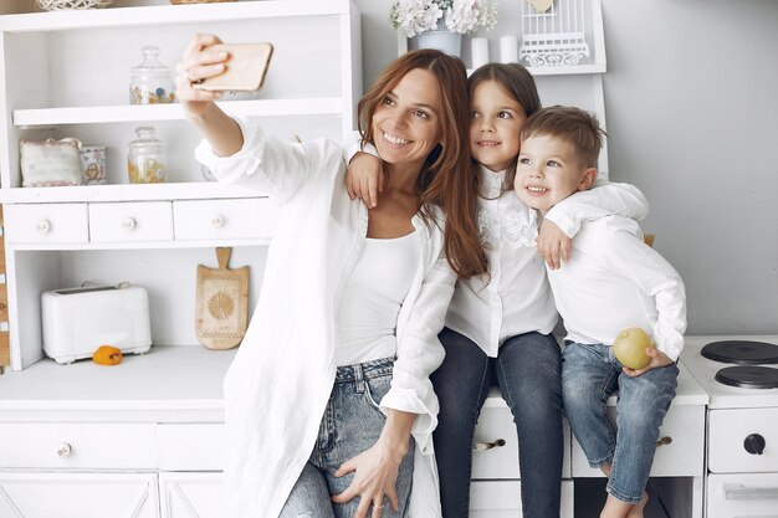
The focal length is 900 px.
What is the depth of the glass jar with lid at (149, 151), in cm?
244.1
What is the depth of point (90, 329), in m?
2.508
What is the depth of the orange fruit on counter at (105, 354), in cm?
247.3
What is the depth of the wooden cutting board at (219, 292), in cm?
259.6
